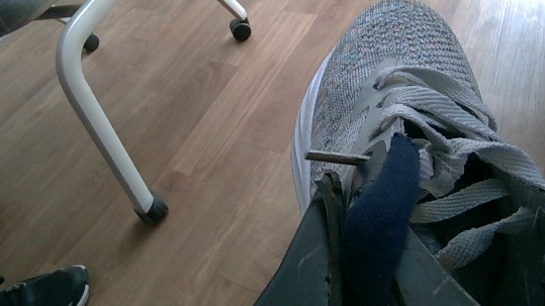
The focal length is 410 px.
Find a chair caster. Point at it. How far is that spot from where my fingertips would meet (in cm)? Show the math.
Where the fingertips would meet: at (341, 182), depth ≈ 10.2 cm
Chair caster: at (159, 208), depth ≈ 71.6 cm
Ahead = object depth - fingertip depth = 71.6 - 10.2 = 61.4 cm
Right of the fingertips ≈ -27.0 cm
Down from the fingertips ≈ 17.7 cm
Straight-line distance = √(ahead² + right² + down²) = √(61.4² + (-27.0)² + 17.7²) = 69.4 cm
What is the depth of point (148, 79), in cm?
104.0
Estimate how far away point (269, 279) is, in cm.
61.5
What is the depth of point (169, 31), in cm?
118.4
